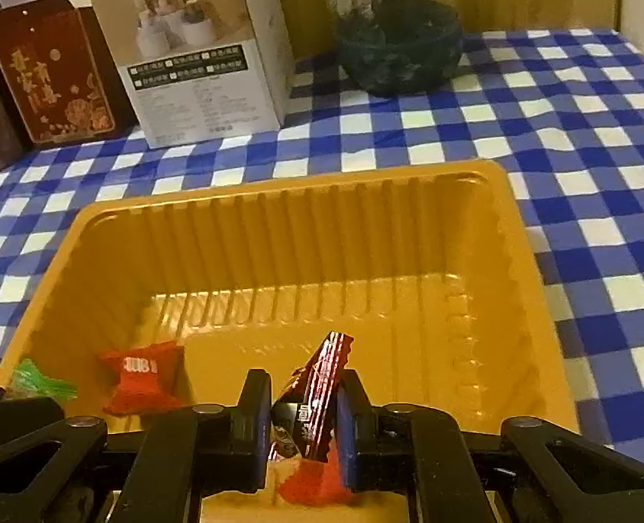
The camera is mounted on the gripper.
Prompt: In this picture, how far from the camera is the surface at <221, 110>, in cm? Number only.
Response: 49.3

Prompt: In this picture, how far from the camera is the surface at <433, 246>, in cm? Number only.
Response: 33.7

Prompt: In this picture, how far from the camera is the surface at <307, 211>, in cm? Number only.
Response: 33.5

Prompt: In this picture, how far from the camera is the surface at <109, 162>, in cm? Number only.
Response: 52.0

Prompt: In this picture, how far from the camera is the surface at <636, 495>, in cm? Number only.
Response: 6.4

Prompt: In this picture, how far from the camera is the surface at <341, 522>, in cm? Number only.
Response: 18.6

